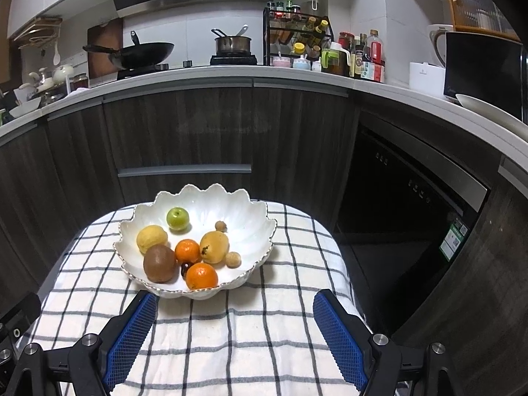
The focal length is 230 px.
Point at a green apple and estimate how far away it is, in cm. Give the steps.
Pixel: (177, 218)
Opposite edges: (177, 207), (177, 231)
Span in the image = 231 − 207 = 24 px
True span ≈ 4.8 cm
Depth = focal length × true span / span in the image = 230 × 4.8 / 24 = 46.0 cm
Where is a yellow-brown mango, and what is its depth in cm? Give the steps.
Pixel: (215, 246)
Opposite edges: (212, 231), (217, 264)
Span in the image = √((217 − 212)² + (264 − 231)²) = 33 px
True span ≈ 5.8 cm
Depth = focal length × true span / span in the image = 230 × 5.8 / 33 = 40.4 cm
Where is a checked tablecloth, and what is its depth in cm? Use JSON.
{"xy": [231, 345], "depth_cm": 28.5}
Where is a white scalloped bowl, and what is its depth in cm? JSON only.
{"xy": [249, 215], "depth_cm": 45.9}
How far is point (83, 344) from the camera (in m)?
0.07
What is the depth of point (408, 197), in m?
0.47
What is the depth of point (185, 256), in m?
0.38
